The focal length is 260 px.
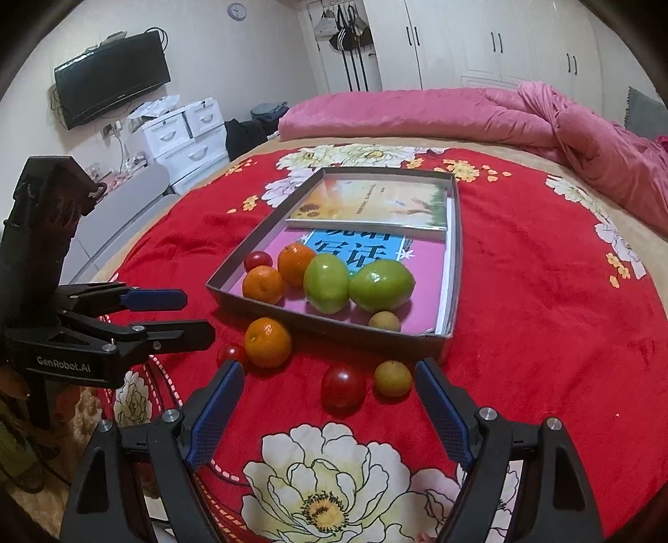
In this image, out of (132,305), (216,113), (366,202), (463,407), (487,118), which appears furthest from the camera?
(216,113)

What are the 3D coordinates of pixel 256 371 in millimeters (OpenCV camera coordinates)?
(-63, 66, 201)

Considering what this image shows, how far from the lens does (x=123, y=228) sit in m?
0.915

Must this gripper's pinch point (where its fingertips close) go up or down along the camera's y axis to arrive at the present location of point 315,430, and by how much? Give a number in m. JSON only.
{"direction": "down", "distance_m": 0.059}

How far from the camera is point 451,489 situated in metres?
0.106

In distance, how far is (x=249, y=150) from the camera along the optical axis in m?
1.480

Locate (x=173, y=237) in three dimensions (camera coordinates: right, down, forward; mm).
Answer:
(-280, -97, 387)

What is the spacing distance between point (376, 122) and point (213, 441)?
797mm

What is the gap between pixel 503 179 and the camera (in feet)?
1.075

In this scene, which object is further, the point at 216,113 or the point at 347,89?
the point at 347,89

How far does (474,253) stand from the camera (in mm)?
240

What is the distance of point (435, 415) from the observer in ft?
0.286

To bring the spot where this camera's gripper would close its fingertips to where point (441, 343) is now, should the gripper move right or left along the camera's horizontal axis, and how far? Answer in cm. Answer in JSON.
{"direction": "right", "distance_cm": 7.1}

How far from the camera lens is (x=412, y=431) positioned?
0.468 feet

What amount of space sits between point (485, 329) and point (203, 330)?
205 mm

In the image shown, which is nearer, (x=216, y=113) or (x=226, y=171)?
(x=226, y=171)

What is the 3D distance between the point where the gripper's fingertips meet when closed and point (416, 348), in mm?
69

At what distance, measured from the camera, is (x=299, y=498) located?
0.411 ft

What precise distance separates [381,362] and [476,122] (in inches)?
27.83

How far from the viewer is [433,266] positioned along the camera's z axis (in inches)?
9.50

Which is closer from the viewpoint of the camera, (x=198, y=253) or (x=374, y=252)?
(x=374, y=252)

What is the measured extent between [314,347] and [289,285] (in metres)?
0.077

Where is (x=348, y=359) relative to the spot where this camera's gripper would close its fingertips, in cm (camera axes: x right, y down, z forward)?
(1.2, 1.5, 6.3)

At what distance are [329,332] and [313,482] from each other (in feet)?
0.363

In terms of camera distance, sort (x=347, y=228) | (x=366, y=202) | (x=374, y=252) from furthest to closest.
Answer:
1. (x=366, y=202)
2. (x=347, y=228)
3. (x=374, y=252)

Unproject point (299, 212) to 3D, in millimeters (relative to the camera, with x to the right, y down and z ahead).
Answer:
(-44, -109, 339)

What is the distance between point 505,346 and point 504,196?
0.259 m
